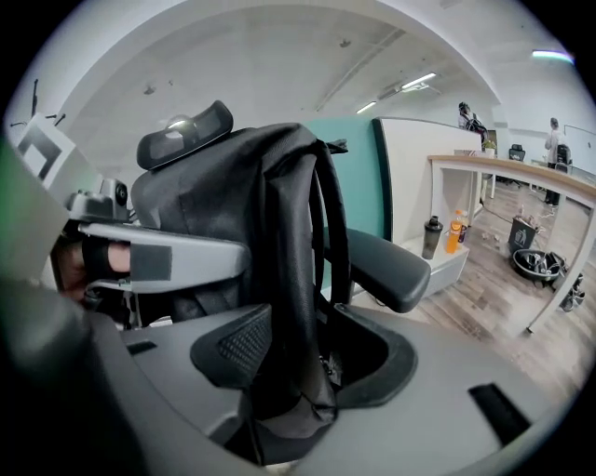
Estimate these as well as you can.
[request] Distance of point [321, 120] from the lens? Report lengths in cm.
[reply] Approximately 48.0 centimetres.
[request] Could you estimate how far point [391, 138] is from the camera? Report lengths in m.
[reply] Roughly 0.532 metres.
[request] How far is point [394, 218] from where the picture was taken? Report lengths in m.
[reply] Depth: 0.704 metres.
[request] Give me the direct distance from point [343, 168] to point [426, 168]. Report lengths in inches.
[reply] approx 22.2 inches
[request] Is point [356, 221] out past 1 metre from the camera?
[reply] no
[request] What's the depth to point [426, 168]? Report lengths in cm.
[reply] Point [426, 168] sits about 62.8 centimetres away.
